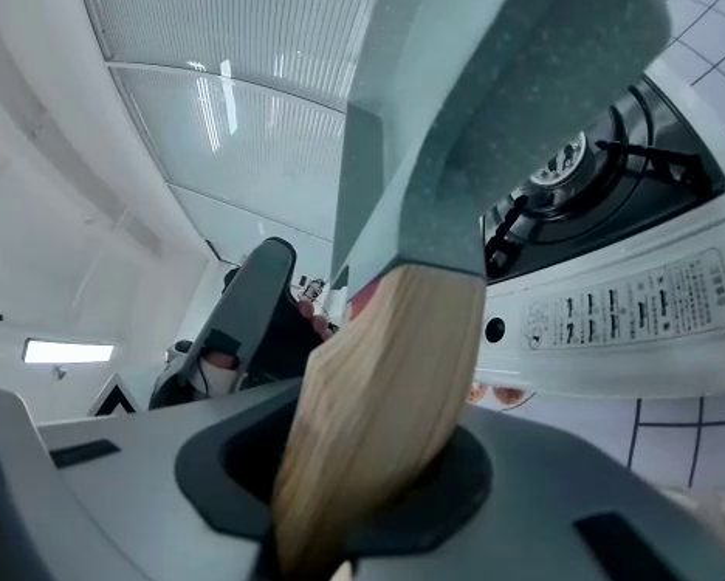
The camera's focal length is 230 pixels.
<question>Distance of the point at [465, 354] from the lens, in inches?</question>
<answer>Somewhere near 2.4 in.</answer>
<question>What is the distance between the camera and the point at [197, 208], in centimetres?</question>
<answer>It's roughly 176.7 cm from the lens.</answer>
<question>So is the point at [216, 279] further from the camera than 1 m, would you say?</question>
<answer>yes</answer>
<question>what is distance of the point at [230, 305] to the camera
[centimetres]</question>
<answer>Around 11.8 cm.</answer>
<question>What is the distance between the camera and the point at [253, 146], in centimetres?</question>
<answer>100.1 cm, roughly.</answer>
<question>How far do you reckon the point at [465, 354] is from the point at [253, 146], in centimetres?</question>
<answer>They're about 134.0 cm apart.</answer>
